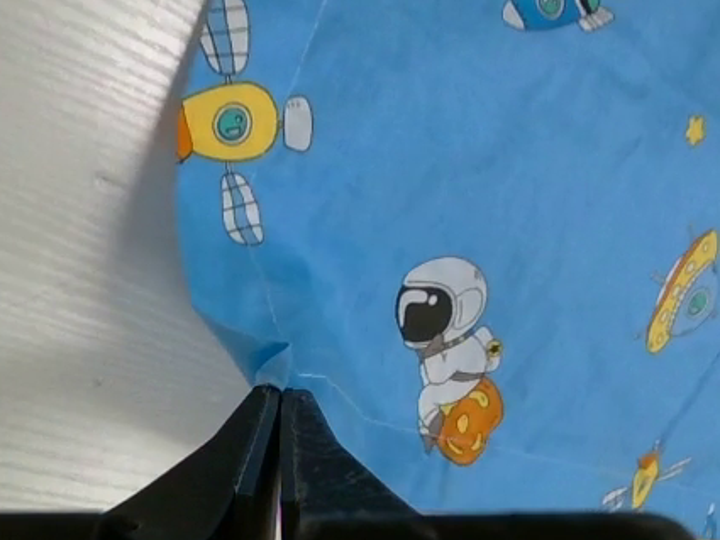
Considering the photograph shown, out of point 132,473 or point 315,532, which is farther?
point 132,473

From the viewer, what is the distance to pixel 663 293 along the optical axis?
286mm

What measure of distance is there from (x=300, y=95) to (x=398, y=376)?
0.314ft

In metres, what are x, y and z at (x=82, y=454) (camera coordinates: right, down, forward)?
(-0.076, 0.050, 0.172)

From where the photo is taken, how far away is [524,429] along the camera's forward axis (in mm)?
260

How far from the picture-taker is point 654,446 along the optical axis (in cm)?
30.3

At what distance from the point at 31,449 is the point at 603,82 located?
224 millimetres

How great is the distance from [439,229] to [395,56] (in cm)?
5.5

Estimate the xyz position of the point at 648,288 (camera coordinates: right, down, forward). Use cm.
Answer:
(11.7, 0.8, 28.1)

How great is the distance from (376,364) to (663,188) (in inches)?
5.63

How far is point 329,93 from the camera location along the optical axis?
0.635 ft

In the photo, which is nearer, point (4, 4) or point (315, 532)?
point (315, 532)

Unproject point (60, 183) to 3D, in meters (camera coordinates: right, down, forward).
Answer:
(-0.073, -0.021, 0.158)

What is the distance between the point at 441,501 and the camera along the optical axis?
0.797ft

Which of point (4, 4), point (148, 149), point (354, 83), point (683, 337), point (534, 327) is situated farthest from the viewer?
point (683, 337)

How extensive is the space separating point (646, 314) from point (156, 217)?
20.7 cm

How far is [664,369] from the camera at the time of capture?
29.7 cm

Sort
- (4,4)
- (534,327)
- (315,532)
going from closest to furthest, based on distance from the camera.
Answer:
(315,532) → (4,4) → (534,327)

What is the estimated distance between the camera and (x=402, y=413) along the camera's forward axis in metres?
0.23

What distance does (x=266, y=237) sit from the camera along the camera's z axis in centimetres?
18.6

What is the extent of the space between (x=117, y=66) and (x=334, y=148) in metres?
0.06

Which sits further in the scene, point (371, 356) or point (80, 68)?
point (371, 356)

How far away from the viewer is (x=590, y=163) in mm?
253
